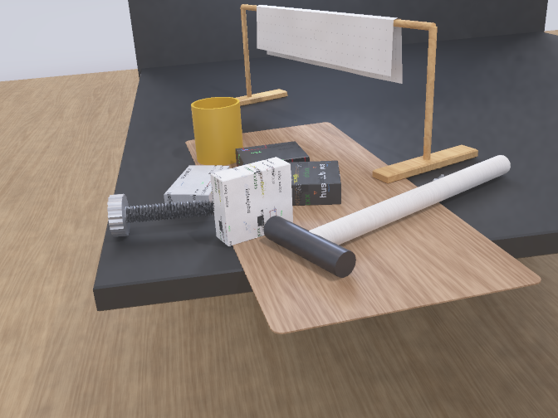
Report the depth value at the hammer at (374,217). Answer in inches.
approx. 25.4 inches

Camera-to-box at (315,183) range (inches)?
approx. 28.4 inches

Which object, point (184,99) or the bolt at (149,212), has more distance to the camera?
point (184,99)

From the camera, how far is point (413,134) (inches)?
approx. 38.1 inches

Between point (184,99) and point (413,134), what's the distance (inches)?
approx. 20.7 inches

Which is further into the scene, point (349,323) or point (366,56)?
point (349,323)

